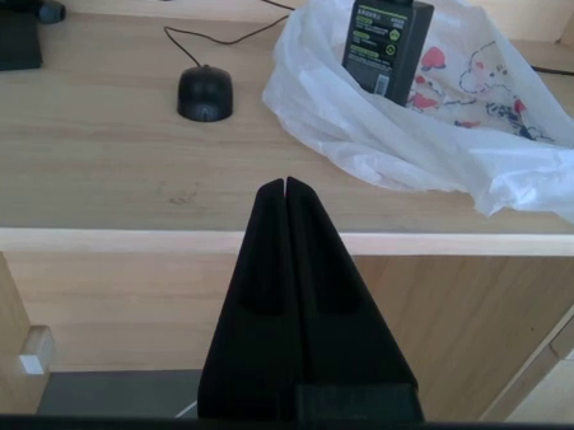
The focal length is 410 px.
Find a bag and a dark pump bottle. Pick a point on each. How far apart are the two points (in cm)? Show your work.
Bag: at (483, 138), depth: about 22.3 cm
Dark pump bottle: at (390, 22), depth: about 33.4 cm
Offset across the image: about 11.5 cm
Depth offset = 33.4 - 22.3 = 11.1 cm
Straight-line distance = sqrt(offset across the image^2 + depth offset^2) = sqrt(11.5^2 + 11.1^2) = 16.0 cm
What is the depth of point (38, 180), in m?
0.27
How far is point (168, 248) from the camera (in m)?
0.24
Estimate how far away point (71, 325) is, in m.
0.96
